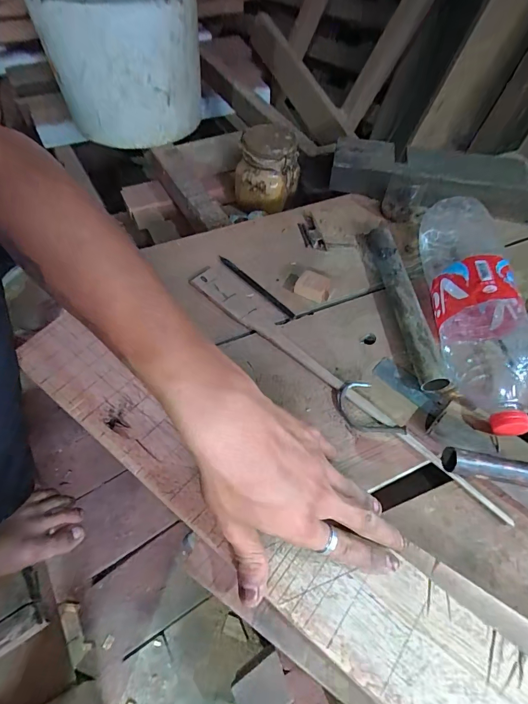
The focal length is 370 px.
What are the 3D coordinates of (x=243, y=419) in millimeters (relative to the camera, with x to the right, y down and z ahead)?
(-12, 41, 224)

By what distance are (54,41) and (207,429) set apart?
738 millimetres

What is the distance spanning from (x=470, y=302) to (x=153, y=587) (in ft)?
2.989

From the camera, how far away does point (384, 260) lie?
0.496 m

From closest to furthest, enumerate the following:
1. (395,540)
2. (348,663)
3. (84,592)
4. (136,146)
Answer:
(348,663), (395,540), (136,146), (84,592)

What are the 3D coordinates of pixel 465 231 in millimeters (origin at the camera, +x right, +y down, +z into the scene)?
(277, -166, 511)

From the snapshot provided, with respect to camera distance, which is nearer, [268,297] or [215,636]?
[268,297]

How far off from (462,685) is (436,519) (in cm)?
11.9

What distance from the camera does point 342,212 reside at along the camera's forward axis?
575 mm

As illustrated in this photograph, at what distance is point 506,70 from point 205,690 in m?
1.360

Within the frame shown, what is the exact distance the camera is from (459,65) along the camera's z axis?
0.702 meters

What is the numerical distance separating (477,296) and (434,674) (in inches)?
13.00

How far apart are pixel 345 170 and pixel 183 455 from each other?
0.501m

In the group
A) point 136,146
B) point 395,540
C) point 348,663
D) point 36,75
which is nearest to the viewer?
point 348,663

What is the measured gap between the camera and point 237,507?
9.15 inches

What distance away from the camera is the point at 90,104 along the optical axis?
67.7 centimetres

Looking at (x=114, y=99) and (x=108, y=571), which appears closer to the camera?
(x=114, y=99)

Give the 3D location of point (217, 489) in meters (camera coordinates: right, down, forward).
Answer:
(-0.029, 0.085, 0.230)

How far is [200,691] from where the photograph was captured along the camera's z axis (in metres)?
0.773

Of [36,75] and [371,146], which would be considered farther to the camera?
[36,75]

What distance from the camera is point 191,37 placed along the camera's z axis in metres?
0.659

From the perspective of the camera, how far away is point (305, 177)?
729 mm

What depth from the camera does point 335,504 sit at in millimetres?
260
